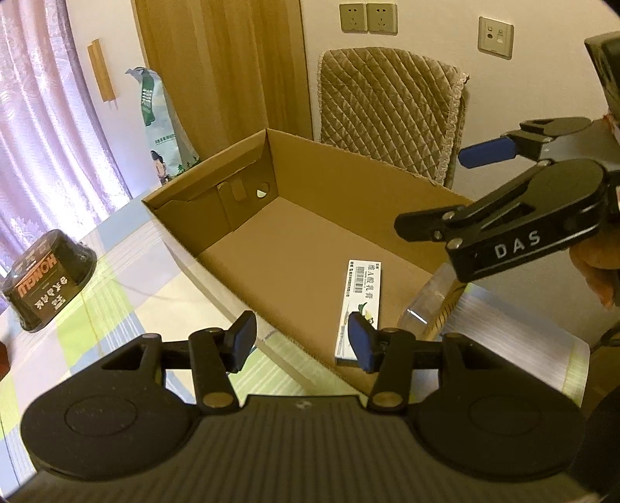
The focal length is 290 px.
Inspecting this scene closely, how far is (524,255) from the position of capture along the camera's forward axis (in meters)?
0.09

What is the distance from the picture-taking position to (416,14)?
0.49 m

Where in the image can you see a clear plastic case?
[426, 305]

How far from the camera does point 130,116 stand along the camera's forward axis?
2.220 ft

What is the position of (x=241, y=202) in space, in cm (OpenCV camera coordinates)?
(-9.4, -6.6, 42.8)

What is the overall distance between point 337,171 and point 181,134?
0.894 ft

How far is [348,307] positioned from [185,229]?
23.9cm

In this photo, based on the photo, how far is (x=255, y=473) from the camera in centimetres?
3.9

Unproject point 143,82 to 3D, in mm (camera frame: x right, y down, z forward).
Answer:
(-269, -276, 372)

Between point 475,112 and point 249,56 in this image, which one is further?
point 249,56

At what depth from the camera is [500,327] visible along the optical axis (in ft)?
0.91

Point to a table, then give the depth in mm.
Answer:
[116, 294], 373 mm

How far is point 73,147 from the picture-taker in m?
0.93

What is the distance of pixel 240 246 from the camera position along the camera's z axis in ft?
1.37

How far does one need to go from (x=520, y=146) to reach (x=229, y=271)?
360mm

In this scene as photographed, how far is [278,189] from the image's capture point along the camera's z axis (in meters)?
0.48

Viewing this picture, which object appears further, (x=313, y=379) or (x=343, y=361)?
(x=343, y=361)

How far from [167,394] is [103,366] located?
28 mm

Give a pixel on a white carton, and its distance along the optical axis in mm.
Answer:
(360,301), 298 mm

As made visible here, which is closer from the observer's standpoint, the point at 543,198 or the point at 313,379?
the point at 543,198
